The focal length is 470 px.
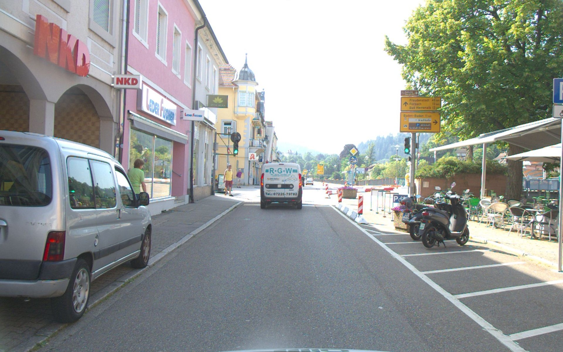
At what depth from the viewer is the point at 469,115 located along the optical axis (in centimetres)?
2330

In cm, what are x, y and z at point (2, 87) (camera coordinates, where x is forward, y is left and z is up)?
(1120, 670, 193)

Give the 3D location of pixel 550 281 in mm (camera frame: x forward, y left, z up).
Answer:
(7148, -3988, -1554)

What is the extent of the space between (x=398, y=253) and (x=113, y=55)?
7.73m

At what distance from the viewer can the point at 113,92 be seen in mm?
11204

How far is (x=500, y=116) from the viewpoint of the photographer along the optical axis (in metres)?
24.0

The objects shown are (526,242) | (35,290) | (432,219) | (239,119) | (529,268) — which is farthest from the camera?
(239,119)

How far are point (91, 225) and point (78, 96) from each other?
7722 millimetres

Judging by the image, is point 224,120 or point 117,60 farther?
point 224,120

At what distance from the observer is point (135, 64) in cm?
1265

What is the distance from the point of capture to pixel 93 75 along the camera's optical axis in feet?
32.5

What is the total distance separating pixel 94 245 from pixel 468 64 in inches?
675

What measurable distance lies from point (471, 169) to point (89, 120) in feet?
68.3

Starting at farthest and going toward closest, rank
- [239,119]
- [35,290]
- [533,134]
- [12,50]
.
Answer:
[239,119] → [533,134] → [12,50] → [35,290]

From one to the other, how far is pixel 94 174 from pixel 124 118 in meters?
7.11

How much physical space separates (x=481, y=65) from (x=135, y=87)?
14261mm

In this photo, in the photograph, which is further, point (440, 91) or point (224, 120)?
point (224, 120)

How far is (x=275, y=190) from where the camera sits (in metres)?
19.1

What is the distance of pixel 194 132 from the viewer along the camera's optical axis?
2103 cm

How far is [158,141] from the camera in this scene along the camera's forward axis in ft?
50.1

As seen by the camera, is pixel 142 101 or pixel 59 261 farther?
pixel 142 101

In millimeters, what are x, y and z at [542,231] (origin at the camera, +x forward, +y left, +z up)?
(12969, -7021, -1524)

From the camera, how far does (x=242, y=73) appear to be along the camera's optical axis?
5226 centimetres
